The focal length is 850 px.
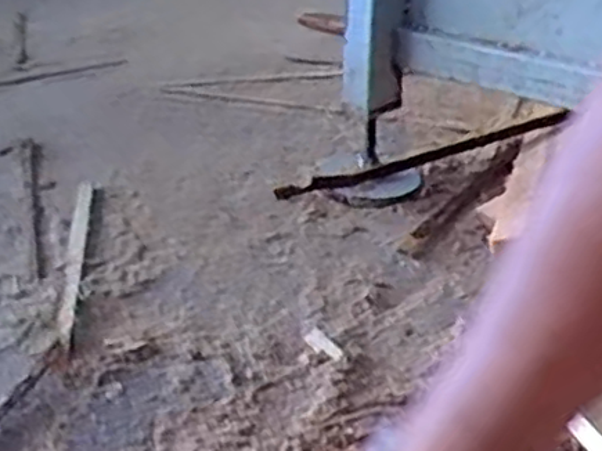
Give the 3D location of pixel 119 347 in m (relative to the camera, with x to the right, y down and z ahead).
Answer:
(-0.144, 0.098, 0.685)

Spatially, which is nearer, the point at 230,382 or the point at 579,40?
the point at 230,382

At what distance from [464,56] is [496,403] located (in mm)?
592

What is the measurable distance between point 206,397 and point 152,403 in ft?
0.129

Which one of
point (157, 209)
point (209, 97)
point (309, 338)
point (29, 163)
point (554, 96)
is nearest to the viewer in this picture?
point (309, 338)

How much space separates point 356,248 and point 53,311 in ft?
0.957

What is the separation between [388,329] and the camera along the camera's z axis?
71.4 centimetres

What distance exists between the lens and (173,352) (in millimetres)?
684

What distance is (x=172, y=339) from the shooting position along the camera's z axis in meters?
0.699

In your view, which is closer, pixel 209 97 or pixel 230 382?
pixel 230 382

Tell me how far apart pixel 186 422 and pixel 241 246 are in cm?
26.6

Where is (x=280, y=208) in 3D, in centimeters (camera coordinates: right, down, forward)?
(-2.2, -1.9, 91.8)

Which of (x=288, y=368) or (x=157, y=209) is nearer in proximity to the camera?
(x=288, y=368)

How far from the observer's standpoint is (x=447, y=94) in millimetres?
1156

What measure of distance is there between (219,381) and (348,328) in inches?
4.89

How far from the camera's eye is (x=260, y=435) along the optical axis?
596 millimetres

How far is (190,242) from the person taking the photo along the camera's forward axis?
0.843m

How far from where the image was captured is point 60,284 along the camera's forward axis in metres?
0.769

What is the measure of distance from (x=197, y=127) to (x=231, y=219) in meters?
0.287

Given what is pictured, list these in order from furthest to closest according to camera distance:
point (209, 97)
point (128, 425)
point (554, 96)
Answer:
point (209, 97) → point (554, 96) → point (128, 425)

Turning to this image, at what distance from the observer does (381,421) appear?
0.613 m

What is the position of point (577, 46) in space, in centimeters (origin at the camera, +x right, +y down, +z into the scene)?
(24.8, -16.0, 75.5)

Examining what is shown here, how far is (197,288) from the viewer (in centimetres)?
77.2
